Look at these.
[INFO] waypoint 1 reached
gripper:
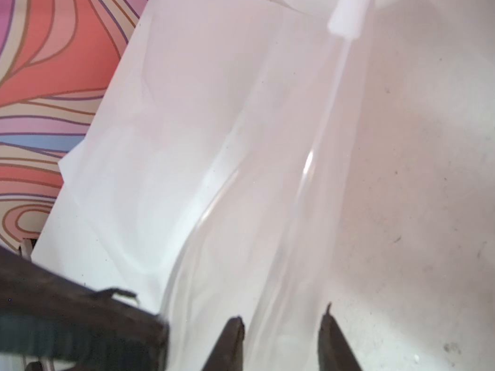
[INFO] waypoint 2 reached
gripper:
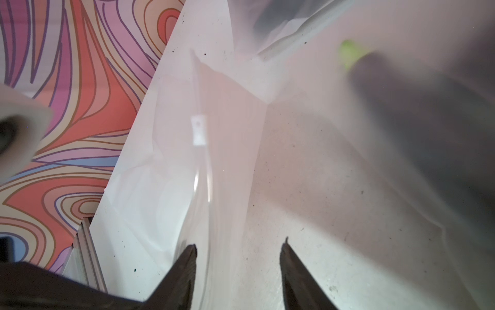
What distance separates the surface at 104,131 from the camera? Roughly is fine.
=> ~17 inches
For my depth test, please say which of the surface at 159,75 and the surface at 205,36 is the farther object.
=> the surface at 159,75
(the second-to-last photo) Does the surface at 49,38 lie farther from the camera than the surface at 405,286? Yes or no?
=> yes
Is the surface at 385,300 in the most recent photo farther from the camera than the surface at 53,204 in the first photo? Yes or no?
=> no
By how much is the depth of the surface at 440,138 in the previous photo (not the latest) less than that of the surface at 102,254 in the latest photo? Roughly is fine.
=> 9 inches
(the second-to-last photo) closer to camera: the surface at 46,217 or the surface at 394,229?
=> the surface at 394,229
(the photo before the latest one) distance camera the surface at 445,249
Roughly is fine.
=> ~5 inches
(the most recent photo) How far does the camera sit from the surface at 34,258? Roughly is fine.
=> ~16 inches
